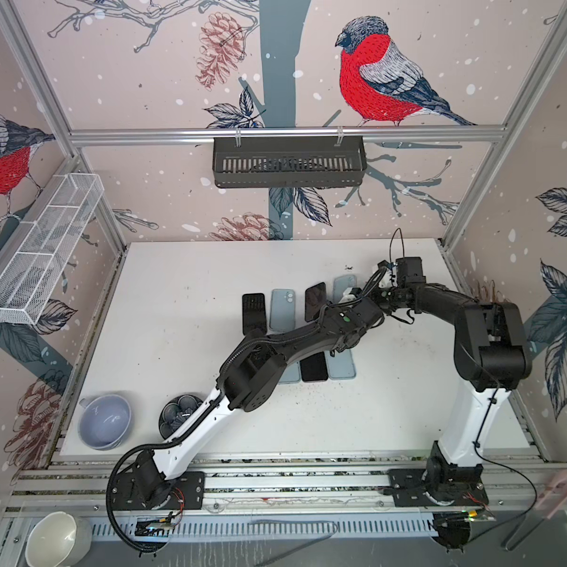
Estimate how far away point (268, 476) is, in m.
0.775
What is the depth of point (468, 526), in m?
0.710
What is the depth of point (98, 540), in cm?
69.4
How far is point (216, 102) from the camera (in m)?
0.930
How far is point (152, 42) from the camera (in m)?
0.823
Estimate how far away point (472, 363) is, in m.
0.541
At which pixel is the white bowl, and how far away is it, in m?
(58, 538), 0.685 m
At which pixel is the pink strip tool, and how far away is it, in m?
(564, 485), 0.751 m
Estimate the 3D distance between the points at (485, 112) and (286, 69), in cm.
55.5
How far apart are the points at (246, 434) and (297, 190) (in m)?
0.755
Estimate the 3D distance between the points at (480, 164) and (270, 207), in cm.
66.3
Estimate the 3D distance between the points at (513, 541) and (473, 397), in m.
0.364
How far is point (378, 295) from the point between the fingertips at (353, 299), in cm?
11.0
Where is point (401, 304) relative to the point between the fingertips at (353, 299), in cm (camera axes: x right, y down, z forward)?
6.6, -0.5, -19.8
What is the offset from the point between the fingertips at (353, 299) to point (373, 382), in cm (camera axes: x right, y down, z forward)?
2.5, 20.9, -11.5
